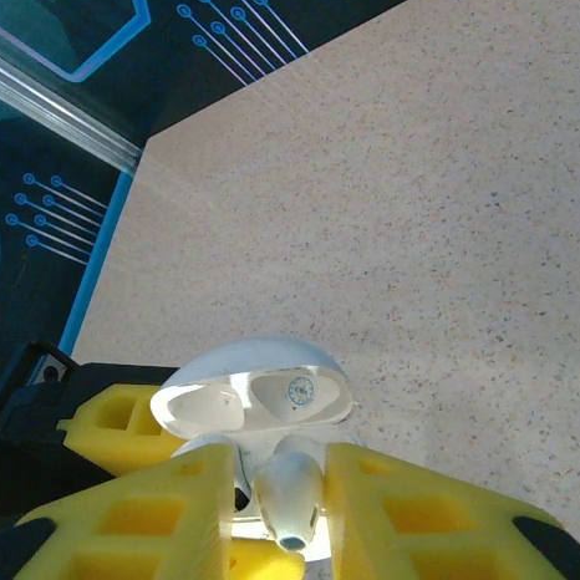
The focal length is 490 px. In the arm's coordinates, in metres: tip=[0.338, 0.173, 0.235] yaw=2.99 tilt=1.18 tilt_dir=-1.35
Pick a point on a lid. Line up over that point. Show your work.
Lid: at (258, 383)
Going straight down, the gripper lands at: (279, 467)
Error right in the image ≈ -0.006 m
Error up in the image ≈ 0.018 m
Image right, in the arm's axes = (cos(yaw), sin(yaw)) = (cos(2.99), sin(2.99)) = (-0.989, 0.151)
Image up, in the arm's axes = (-sin(yaw), cos(yaw)) = (-0.151, -0.989)
Move = error right * image right + error up * image up = -0.006 * (-0.989, 0.151) + 0.018 * (-0.151, -0.989) = (0.003, -0.019) m
Target = tip + move = (0.338, 0.173) + (0.003, -0.019) = (0.341, 0.154) m
Length of the move = sqrt(0.003^2 + (-0.019)^2) = 0.019 m
Lined up to begin with (within 0.02 m)? 0.019 < 0.02, so yes
